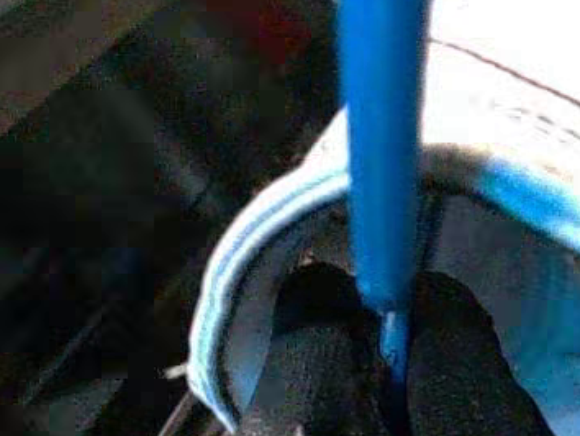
Input: Could you estimate how far the point at x=457, y=153 is from the camera (cm)? No need to be exact. Write numbers in words.
Output: seven centimetres
Input: What's the range from the camera to the point at x=490, y=182 (cm)? No need to be exact. Write numbers in words.
Output: seven centimetres
Input: am i right that the point at x=294, y=295 is further from camera than the point at x=395, y=179
Reply YES or NO.
Output: YES
